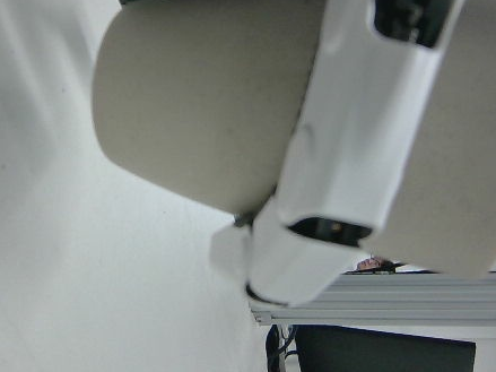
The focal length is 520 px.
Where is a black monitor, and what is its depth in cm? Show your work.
Location: (341, 358)
Endpoints: (299, 358), (473, 358)
Size in the image = 473 − 299 = 174 px
True size ≈ 32.4 cm
Distance = focal length × true size / size in the image = 520 × 32.4 / 174 = 96.8 cm
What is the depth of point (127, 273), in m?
0.326
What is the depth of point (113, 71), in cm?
12.5
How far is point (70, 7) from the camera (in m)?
0.284
